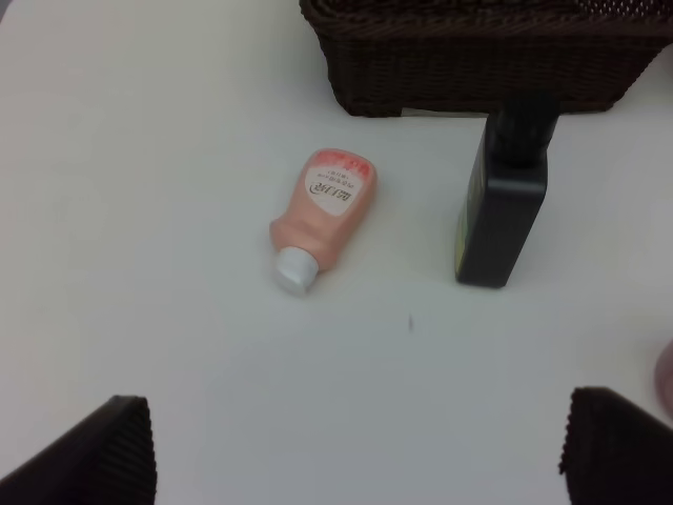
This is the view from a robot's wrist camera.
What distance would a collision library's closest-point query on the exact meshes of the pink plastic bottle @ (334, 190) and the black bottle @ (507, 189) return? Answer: 6.2 cm.
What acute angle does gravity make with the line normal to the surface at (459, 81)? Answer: 82 degrees.
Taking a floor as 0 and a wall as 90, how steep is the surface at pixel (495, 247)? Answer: 87 degrees.
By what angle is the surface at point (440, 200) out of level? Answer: 0 degrees.
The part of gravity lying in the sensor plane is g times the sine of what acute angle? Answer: 35 degrees.
